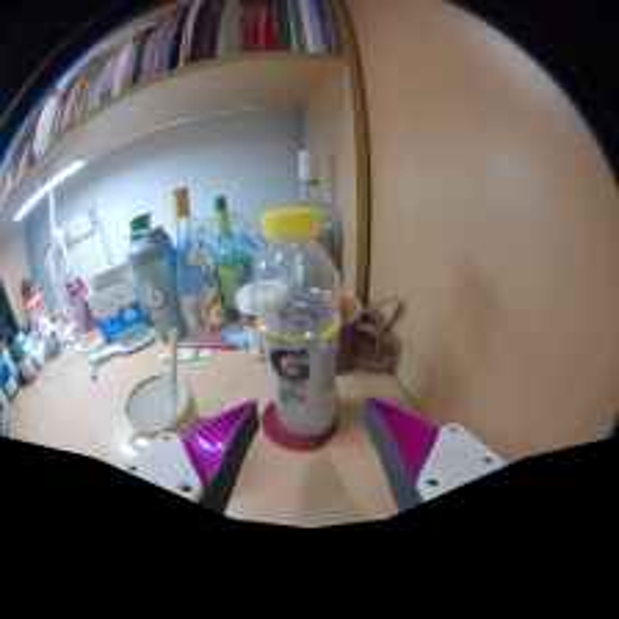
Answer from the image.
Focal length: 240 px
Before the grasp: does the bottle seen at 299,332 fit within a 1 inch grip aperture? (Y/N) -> N
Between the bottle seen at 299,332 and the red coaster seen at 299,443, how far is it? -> My estimate is 6.4 inches.
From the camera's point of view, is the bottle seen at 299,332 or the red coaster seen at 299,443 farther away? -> The red coaster is deeper.
